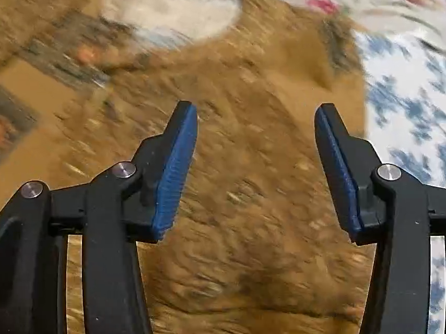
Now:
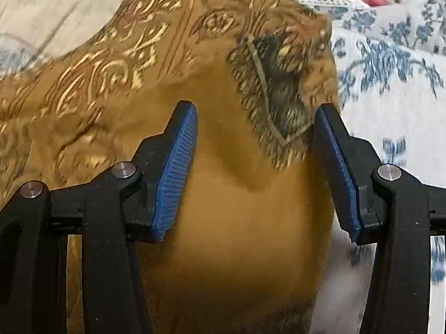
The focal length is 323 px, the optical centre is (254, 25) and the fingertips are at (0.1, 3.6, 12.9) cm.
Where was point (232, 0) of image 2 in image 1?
[303, 18]
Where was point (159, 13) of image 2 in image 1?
[264, 22]
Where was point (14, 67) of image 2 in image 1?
[174, 44]
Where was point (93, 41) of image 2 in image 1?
[226, 35]
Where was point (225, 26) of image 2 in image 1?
[303, 30]
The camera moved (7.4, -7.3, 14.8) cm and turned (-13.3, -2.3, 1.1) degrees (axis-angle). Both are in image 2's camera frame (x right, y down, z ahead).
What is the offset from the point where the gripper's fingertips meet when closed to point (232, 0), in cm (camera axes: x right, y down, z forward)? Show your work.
Match in image 1: (303, 18)
Lens distortion: small
Corrected for the turn = (303, 18) rotated by (13.3, 2.3, -1.1) degrees = (317, -60)
Disparity in x = 317 − 232 = 85 px
Pixels from centre = 317 − 254 = 63 px
Depth = (focal length × move right − pixels from centre × move ahead) ÷ disparity = (323 × 7.4 − 63 × 14.8) ÷ 85 = (2390.2 − 932.4) ÷ 85 = 1457.8 ÷ 85 = 17.2 cm
Right of the camera = (x − centre x) × depth ÷ focal length = (232 − 254) × 17.2 ÷ 323 = -1.2 cm
Down from the camera = (y − centre y) × depth ÷ focal length = (0 − 25) × 17.2 ÷ 323 = -1.3 cm
From the fingertips = (right, down, depth) − fingertips = (-1.2, -1.3, 17.2) − (0.1, 3.6, 12.9) = (-1.3, -4.9, 4.3) cm
If I closed now, would that point be between the fingertips? no
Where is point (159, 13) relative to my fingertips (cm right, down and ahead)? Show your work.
Match in image 1: (264, 22)
Lens distortion: small
Corrected for the turn = (264, 22) rotated by (13.3, 2.3, -1.1) degrees = (277, -55)
Disparity in x = 277 − 159 = 118 px
Pixels from centre = 277 − 254 = 23 px
Depth = (focal length × move right − pixels from centre × move ahead) ÷ disparity = (323 × 7.4 − 23 × 14.8) ÷ 118 = (2390.2 − 340.4) ÷ 118 = 2049.8 ÷ 118 = 17.4 cm
Right of the camera ≈ -5.3 cm
Down from the camera ≈ -0.7 cm
From the fingertips = (right, down, depth) − fingertips = (-5.3, -0.7, 17.4) − (0.1, 3.6, 12.9) = (-5.4, -4.3, 4.5) cm
If I closed now, would that point be between the fingertips? no
